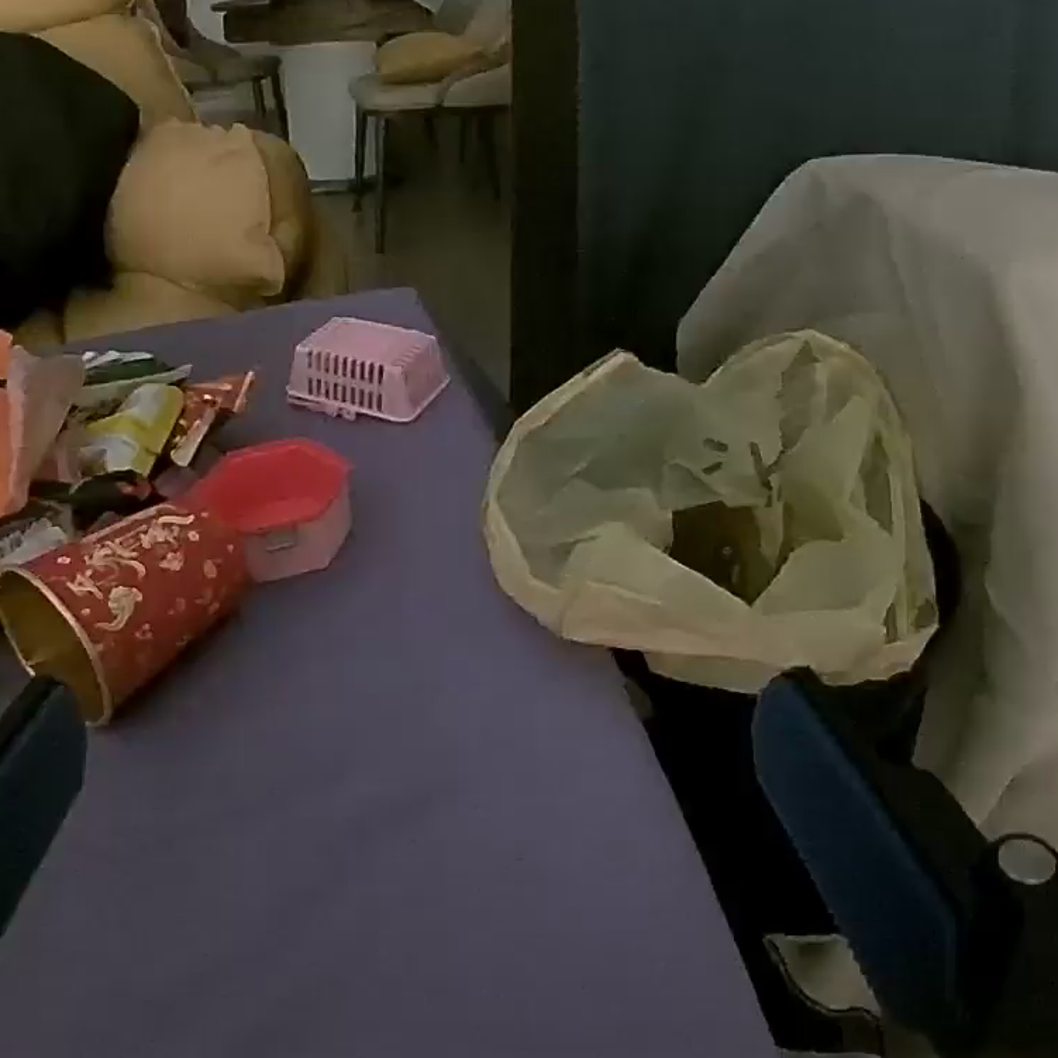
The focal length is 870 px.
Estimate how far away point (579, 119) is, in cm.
54.3
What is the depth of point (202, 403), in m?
0.426
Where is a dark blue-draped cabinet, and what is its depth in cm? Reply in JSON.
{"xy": [845, 61], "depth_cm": 50.8}
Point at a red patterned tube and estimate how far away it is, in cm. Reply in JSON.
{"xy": [130, 598], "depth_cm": 28.5}
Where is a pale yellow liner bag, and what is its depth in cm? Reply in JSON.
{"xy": [705, 512], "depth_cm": 39.7}
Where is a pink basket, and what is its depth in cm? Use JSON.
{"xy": [362, 364], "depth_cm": 46.5}
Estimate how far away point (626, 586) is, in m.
0.288
